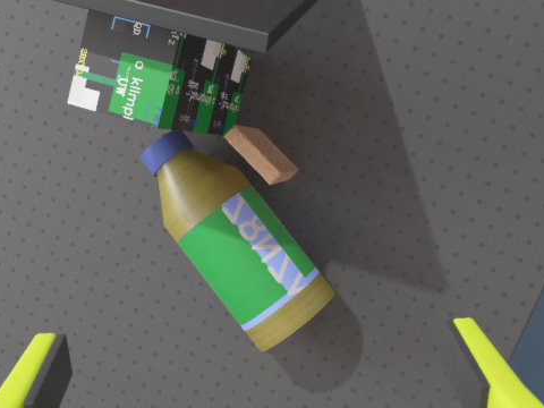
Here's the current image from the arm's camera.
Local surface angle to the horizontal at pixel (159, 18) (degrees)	25°
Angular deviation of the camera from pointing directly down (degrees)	11°
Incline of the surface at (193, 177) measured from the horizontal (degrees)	37°
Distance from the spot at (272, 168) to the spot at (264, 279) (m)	0.062 metres
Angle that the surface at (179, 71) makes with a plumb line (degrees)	0°
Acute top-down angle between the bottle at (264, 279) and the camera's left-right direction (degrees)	51°
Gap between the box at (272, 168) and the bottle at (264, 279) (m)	0.013 metres
